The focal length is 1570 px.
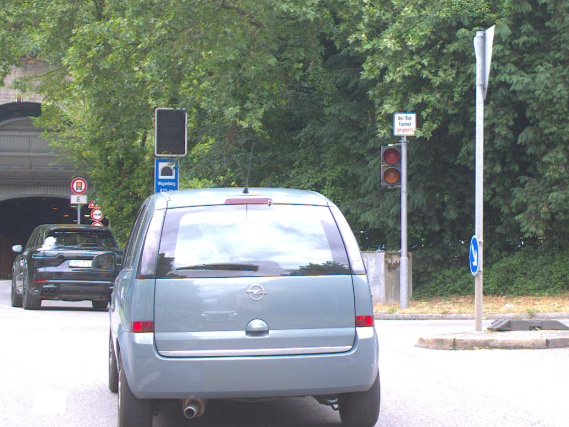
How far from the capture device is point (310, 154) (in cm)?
3427

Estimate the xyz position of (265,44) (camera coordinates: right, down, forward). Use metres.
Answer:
(-0.39, -3.42, 32.11)

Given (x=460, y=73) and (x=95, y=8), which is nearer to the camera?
(x=460, y=73)

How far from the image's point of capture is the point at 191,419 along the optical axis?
951cm

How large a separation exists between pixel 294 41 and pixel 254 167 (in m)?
2.91

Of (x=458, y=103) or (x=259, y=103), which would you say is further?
(x=259, y=103)

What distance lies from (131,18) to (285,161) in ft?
22.3

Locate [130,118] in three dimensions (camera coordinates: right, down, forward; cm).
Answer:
(-375, -229, 3843)

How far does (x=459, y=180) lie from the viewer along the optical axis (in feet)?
101

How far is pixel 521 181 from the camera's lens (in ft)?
96.7

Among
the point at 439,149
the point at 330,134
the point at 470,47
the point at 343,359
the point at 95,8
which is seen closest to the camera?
the point at 343,359

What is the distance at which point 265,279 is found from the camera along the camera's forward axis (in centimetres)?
905

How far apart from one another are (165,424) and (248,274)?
1.08 metres

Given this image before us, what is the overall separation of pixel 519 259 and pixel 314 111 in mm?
5628

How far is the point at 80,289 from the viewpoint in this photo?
28699 millimetres

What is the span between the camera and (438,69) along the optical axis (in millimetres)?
29357

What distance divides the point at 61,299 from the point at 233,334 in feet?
67.3

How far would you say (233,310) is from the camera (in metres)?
9.08

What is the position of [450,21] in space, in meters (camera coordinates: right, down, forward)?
(3.00, -3.42, 28.28)

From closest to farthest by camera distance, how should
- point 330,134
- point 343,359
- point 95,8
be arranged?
point 343,359, point 330,134, point 95,8

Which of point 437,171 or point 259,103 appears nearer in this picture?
point 437,171

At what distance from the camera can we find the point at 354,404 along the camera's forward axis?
9.13 meters

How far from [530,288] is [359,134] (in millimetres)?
4647
